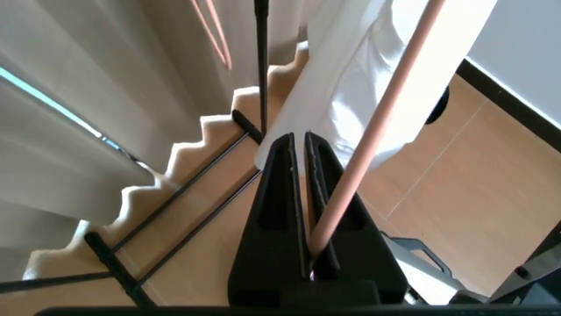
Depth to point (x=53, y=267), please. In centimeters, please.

109.5 cm

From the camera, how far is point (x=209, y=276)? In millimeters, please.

1105 mm

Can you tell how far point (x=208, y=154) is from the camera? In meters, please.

1.260 m

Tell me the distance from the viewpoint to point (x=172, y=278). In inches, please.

43.2 in

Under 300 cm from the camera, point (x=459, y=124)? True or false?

true

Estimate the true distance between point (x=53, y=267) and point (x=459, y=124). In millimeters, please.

1861 mm

